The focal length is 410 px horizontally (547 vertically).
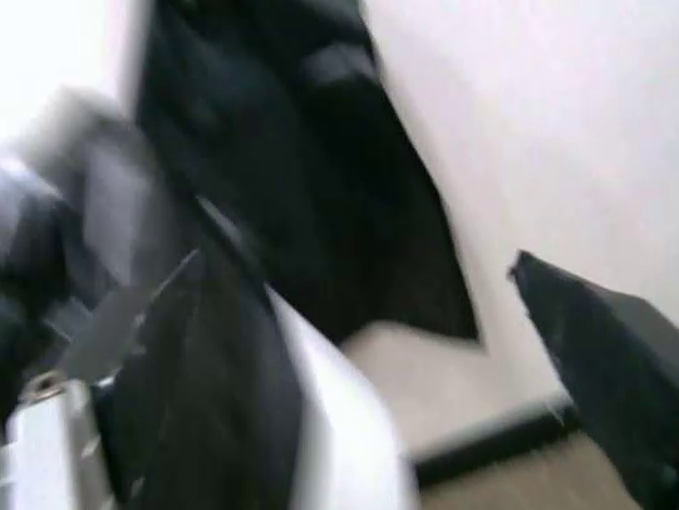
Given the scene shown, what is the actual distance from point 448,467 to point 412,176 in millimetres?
336

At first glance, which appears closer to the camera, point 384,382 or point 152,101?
point 152,101

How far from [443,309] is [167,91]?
289mm

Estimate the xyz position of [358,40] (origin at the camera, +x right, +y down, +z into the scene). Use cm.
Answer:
(1.3, -12.0, 30.5)

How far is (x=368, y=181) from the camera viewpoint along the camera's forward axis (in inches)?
13.86

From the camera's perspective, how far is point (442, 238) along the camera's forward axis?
340 millimetres

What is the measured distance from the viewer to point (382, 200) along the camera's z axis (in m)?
0.353

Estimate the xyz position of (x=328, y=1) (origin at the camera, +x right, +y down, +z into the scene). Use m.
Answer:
(-0.009, -0.141, 0.303)

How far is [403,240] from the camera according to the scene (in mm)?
360

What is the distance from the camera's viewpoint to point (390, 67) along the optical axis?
376mm

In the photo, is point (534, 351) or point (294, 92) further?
point (534, 351)

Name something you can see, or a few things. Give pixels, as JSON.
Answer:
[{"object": "smooth white curved wall", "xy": [338, 441]}]

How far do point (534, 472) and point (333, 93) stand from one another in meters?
0.419

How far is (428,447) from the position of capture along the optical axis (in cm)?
53.1

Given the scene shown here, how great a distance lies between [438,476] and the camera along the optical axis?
1.764 ft

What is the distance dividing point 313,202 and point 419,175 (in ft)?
0.348

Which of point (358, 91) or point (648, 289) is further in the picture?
point (648, 289)

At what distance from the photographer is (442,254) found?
13.61 inches
